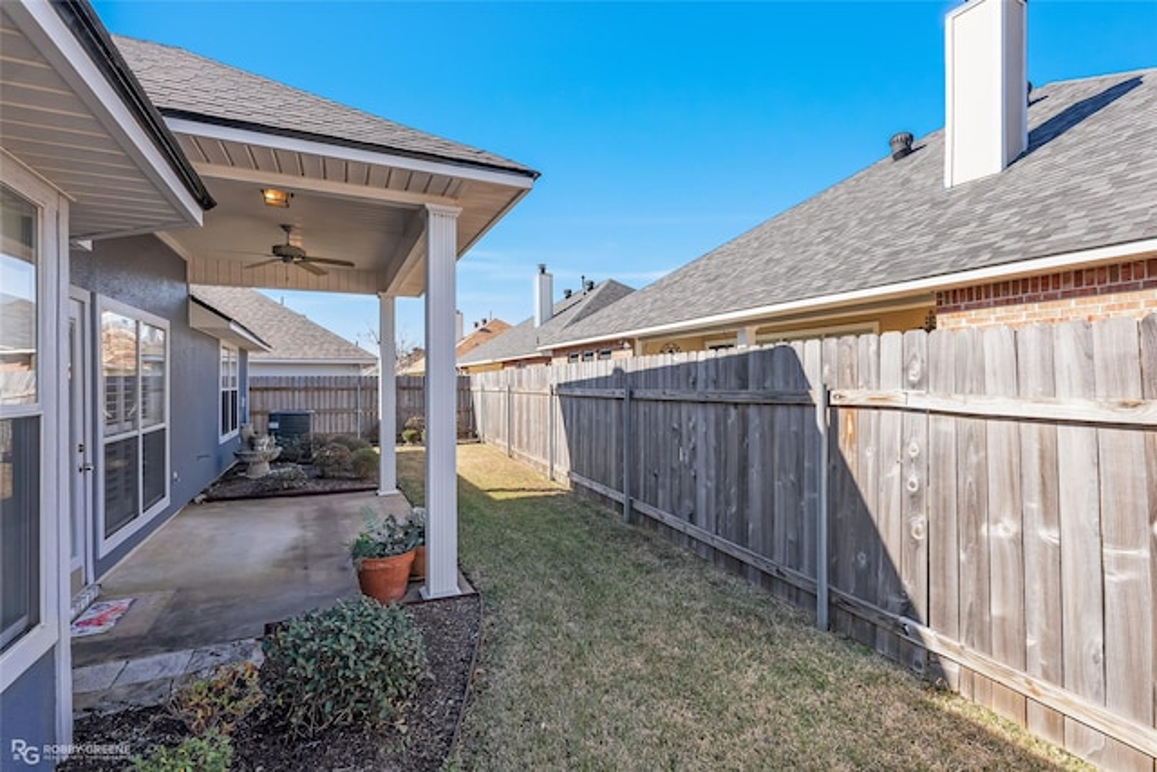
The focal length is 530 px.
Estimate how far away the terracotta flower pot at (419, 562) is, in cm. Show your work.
Edges: (419, 545), (417, 581)
Physical span ≈ 31.6 cm
Span in pixels = √((419 − 417)² + (581 − 545)²) = 36 px
Distance = focal length × physical span ÷ span in pixels = 530 × 31.6 ÷ 36 = 465.2 cm
